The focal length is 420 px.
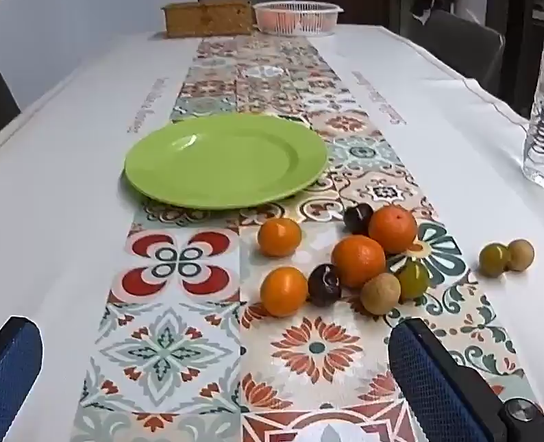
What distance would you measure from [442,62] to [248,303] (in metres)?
0.85

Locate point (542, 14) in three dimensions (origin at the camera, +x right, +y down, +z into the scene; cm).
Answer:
(152.5, -107.2, 174.5)

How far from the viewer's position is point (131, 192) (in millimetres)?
418

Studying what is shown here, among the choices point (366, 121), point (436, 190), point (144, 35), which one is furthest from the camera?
point (144, 35)

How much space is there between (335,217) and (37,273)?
0.875 feet

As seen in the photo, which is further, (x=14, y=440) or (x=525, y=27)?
(x=525, y=27)

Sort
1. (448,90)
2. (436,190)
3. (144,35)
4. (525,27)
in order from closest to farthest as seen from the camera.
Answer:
(436,190) < (448,90) < (144,35) < (525,27)

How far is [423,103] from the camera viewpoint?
2.124 feet

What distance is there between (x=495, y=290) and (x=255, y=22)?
1.08 meters

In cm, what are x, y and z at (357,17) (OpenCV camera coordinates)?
(57.4, -127.0, 241.6)

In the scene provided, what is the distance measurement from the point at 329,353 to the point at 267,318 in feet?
0.17

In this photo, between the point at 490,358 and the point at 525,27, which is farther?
the point at 525,27

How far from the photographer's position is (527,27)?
167.4cm

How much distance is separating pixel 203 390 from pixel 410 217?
20.7 cm

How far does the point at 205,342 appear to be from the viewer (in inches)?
10.47

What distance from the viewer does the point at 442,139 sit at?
20.93 inches

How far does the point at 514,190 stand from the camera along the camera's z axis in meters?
0.43

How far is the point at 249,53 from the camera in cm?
91.6

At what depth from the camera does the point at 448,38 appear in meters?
0.90

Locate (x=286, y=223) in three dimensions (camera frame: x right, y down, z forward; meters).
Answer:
(0.011, 0.002, 0.331)

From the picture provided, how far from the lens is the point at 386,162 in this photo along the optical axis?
47.2 cm

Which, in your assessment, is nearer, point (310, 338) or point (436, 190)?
point (310, 338)

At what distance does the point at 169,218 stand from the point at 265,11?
3.038ft
